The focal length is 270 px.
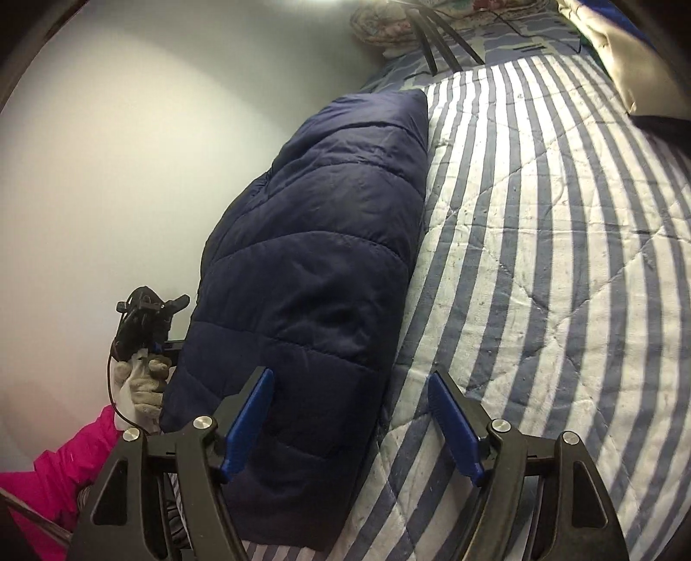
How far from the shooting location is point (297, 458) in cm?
12.3

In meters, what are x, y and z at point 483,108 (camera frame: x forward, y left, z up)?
(0.220, -0.155, 0.213)

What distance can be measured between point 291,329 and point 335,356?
1.27 inches

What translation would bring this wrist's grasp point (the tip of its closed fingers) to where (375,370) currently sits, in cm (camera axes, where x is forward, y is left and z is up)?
(1.5, -1.4, -0.5)

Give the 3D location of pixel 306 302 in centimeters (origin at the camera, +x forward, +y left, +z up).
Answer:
(15.6, 2.4, -0.4)

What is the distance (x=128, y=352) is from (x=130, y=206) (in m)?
0.28

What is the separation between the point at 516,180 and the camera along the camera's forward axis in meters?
0.16

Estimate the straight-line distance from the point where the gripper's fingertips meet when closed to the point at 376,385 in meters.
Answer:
0.03

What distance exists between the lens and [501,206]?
0.541ft

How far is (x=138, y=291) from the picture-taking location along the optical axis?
30.3 cm

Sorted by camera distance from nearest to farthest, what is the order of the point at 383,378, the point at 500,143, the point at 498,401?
the point at 498,401 → the point at 383,378 → the point at 500,143

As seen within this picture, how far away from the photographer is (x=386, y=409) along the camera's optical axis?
0.507 ft

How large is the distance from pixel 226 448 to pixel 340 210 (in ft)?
0.50

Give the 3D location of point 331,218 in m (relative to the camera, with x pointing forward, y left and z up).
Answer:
(0.173, 0.012, 0.051)

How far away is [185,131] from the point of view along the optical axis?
1.263 feet

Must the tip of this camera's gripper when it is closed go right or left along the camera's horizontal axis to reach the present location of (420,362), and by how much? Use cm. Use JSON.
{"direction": "right", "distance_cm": 4.3}

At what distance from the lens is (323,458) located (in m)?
0.12

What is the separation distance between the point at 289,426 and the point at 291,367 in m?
0.03

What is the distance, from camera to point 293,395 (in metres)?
0.14

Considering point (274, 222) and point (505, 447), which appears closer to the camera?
point (505, 447)

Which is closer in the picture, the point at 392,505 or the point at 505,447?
the point at 505,447

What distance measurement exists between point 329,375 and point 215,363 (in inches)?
4.00

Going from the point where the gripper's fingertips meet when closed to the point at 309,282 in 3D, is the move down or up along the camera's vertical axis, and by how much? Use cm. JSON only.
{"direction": "up", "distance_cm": 4.4}

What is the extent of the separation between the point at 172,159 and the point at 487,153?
52.2 cm

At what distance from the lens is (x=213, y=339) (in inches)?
7.57

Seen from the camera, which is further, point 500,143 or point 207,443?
point 500,143

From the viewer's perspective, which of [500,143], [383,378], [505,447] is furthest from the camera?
[500,143]
